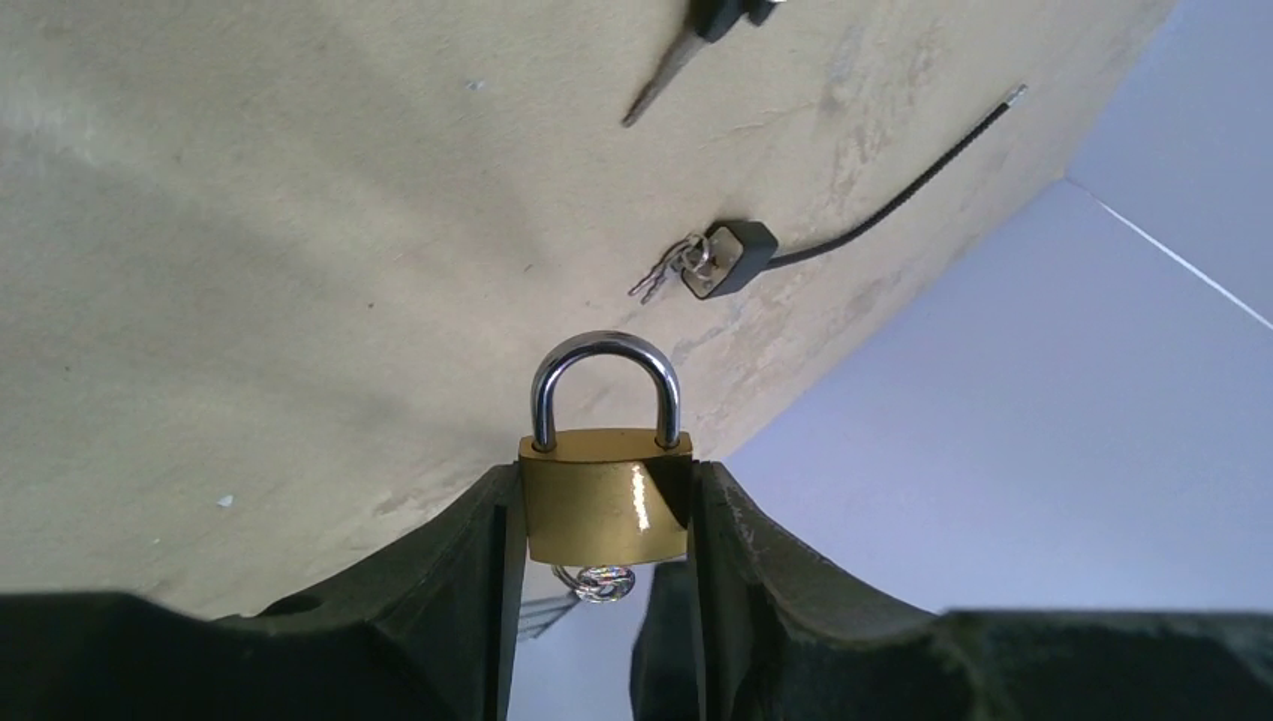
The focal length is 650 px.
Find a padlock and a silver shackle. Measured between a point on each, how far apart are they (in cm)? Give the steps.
Padlock: pixel (607, 476), depth ≈ 13.5 cm
Silver shackle: pixel (602, 341), depth ≈ 12.4 cm
Difference across the image ≈ 2.8 cm
Depth difference = 13.5 - 12.4 = 1.1 cm
Straight-line distance = sqrt(difference across the image^2 + depth difference^2) = sqrt(2.8^2 + 1.1^2) = 3.0 cm
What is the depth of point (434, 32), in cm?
13.0
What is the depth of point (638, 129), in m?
0.194
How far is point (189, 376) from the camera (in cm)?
15.7
